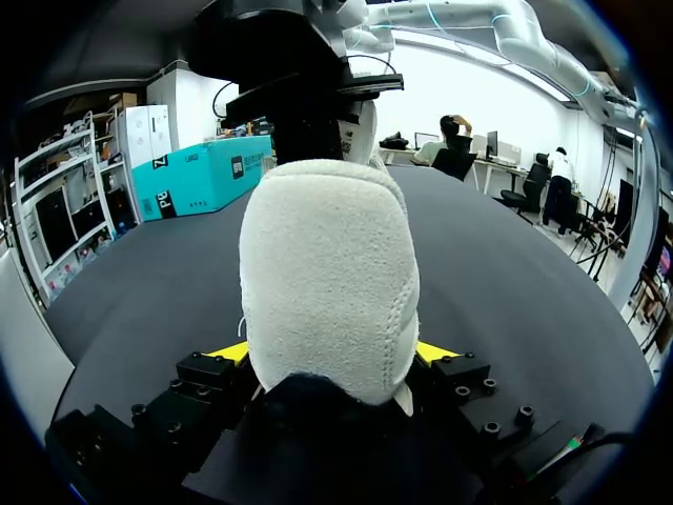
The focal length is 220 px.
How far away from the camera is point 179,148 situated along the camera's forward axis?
7.760ft

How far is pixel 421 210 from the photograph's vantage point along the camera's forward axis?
381 millimetres

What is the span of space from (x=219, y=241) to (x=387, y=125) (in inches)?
120.15

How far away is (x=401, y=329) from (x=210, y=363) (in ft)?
0.216

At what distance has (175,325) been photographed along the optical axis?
6.15 inches

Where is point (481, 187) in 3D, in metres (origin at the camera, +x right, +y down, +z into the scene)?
(2.234, -1.069, 2.726)

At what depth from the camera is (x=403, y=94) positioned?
7.692ft

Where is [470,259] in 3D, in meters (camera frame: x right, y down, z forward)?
(0.166, 0.002, 0.235)

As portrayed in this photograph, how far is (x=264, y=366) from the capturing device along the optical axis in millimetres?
62

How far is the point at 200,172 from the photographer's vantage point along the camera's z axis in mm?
378

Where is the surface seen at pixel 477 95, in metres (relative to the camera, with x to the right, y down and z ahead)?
(2.178, -2.470, 2.140)

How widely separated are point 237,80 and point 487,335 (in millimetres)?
266

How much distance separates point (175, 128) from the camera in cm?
218.9

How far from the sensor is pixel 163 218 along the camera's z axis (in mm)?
437

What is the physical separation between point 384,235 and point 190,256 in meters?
0.299

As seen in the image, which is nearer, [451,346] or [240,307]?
[451,346]

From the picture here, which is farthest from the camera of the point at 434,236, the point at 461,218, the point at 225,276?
the point at 461,218

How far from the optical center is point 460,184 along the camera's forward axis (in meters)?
0.616

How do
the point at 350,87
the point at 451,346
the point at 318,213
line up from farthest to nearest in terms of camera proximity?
the point at 451,346, the point at 350,87, the point at 318,213

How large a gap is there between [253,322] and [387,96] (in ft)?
10.841

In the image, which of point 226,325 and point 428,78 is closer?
point 226,325

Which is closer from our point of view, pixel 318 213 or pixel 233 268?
pixel 318 213

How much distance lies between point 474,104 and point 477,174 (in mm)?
1133
